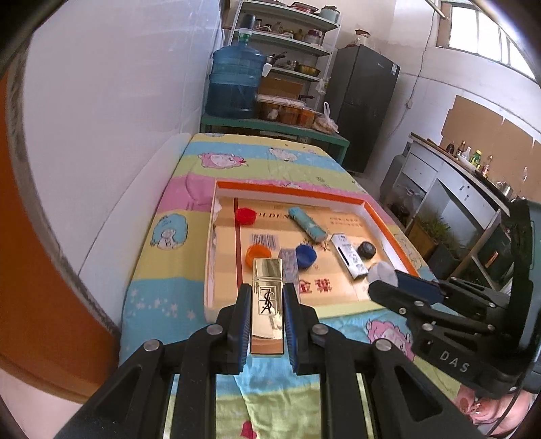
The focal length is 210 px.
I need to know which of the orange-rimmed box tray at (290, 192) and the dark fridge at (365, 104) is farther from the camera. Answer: the dark fridge
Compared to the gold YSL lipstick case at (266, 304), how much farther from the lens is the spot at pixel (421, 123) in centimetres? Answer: around 132.4 centimetres
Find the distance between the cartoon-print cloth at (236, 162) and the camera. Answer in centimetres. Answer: around 48.7 centimetres
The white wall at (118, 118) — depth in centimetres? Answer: around 13.9 centimetres
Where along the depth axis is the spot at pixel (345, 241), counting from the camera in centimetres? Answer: around 30.0 centimetres
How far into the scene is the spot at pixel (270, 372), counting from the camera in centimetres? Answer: around 15.9 centimetres
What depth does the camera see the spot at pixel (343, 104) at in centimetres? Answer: around 162.7 centimetres
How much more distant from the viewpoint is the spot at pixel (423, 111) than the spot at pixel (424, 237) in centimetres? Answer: around 25.3 centimetres
